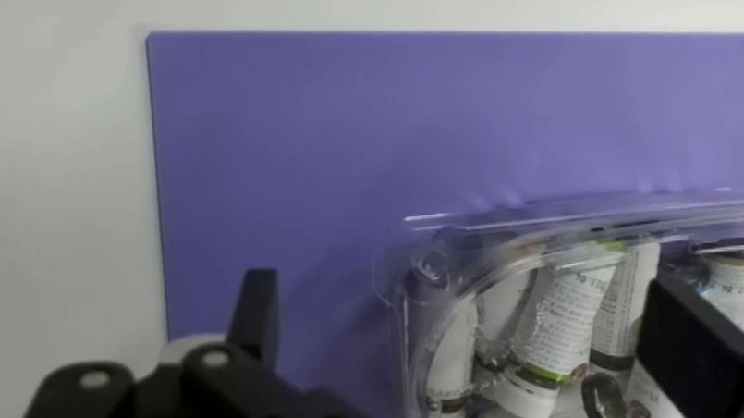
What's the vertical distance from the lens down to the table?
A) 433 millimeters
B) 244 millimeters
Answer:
B)
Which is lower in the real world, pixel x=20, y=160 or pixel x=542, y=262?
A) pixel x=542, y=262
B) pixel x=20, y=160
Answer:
B)
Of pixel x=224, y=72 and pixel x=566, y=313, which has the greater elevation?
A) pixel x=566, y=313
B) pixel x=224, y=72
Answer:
A)
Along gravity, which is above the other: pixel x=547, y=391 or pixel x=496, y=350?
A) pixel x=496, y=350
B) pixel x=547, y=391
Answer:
B)
